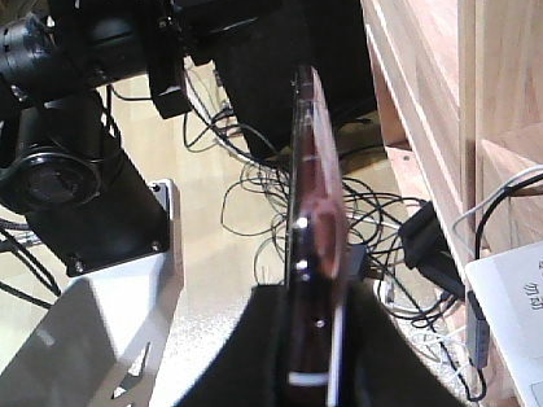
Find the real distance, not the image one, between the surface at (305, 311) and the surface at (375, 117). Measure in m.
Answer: 1.566 meters
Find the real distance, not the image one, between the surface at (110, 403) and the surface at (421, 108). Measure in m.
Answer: 0.501 meters
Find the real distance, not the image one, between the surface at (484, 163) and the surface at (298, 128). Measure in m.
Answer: 0.456 meters
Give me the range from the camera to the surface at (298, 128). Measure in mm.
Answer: 141 millimeters
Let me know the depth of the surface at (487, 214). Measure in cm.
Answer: 52.1 centimeters
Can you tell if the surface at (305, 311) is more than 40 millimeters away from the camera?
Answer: Yes
